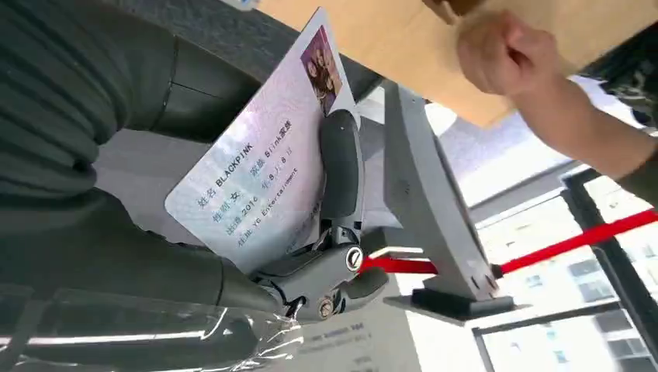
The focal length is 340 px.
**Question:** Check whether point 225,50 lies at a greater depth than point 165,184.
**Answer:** No.

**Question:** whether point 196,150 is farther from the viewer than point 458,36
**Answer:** Yes.

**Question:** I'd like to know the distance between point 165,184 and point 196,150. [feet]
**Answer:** About 1.2 ft.

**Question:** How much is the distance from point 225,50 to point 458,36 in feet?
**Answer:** About 3.5 ft.

